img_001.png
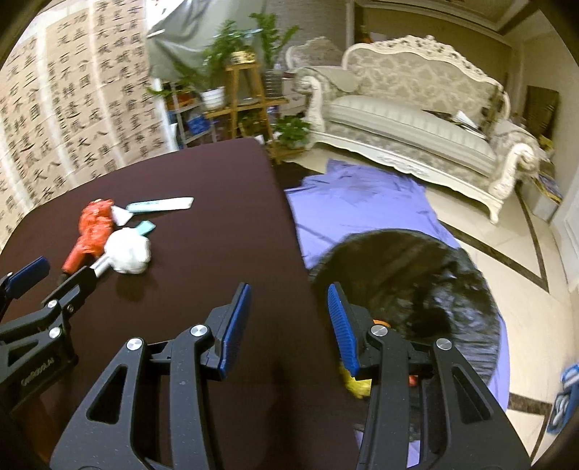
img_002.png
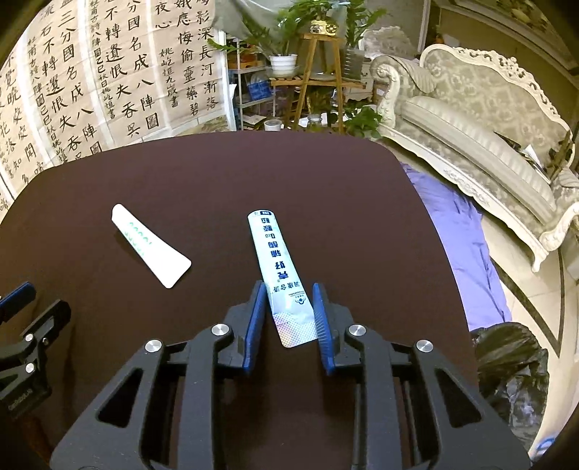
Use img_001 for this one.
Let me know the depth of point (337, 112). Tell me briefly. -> The camera is 54.9 in from point (337, 112).
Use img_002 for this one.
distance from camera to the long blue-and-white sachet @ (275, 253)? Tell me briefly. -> Roughly 5.5 in.
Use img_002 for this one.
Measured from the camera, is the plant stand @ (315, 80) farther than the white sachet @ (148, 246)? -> yes
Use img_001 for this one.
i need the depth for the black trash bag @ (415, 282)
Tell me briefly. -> About 12.4 in from the camera.
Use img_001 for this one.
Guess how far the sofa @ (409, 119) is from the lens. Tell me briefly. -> Depth: 45.1 in.
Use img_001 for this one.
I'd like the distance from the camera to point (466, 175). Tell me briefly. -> Looks like 42.6 in.
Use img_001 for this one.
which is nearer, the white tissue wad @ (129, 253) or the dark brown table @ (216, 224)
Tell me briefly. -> Should be the white tissue wad.
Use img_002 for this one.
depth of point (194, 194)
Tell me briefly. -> Somewhere near 7.2 in.
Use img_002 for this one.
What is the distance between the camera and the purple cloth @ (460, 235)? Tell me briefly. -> Depth: 37.7 in.
